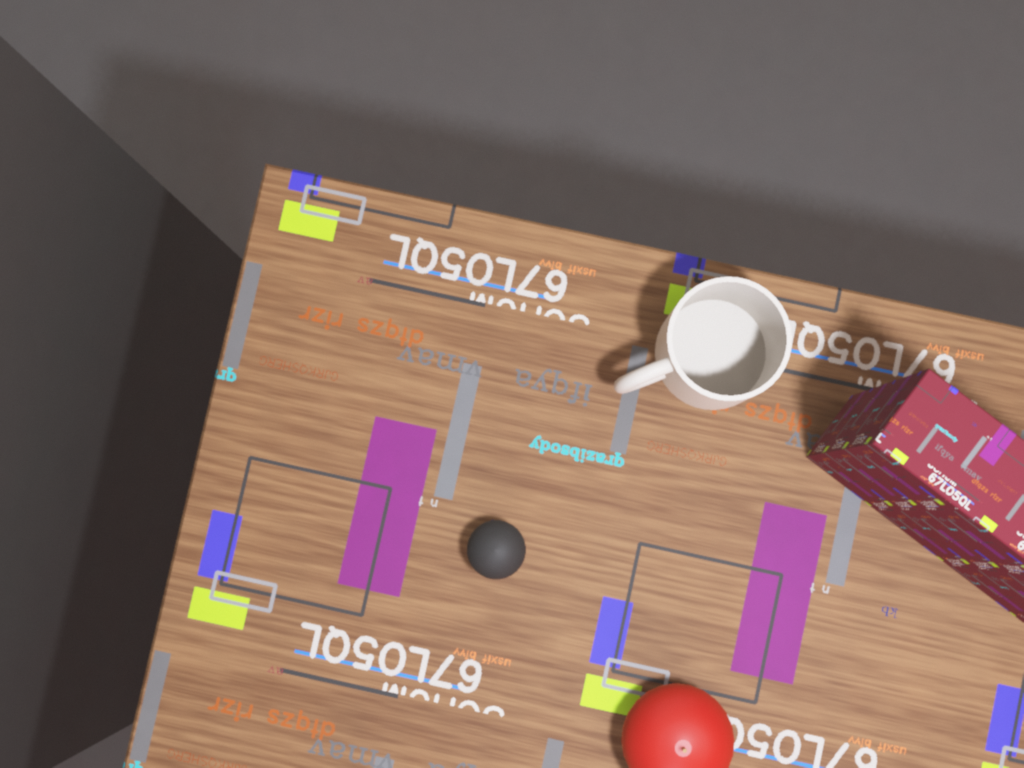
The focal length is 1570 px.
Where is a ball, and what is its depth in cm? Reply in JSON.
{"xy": [496, 549], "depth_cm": 103.2}
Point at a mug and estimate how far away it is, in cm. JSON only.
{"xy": [718, 345], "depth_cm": 107.8}
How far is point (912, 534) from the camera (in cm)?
105.6
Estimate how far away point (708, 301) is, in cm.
108.1
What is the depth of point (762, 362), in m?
1.077
